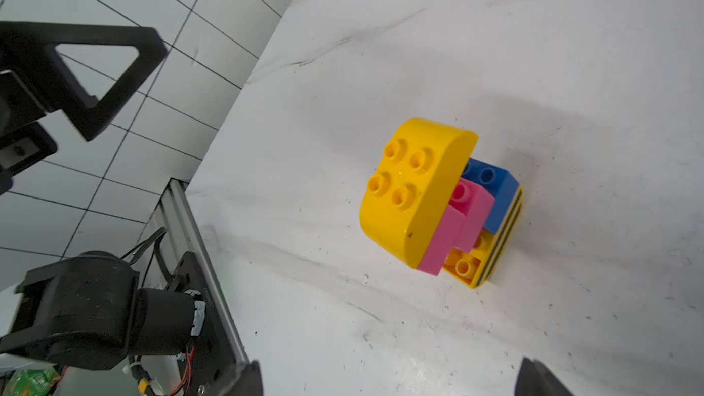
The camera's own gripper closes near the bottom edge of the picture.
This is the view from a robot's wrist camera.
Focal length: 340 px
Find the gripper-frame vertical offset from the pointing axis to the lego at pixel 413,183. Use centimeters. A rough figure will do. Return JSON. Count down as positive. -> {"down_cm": -2}
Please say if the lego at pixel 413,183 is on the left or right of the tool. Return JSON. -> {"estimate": "right"}
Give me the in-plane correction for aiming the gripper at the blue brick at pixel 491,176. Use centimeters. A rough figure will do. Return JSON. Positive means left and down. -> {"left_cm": -6, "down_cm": -1}
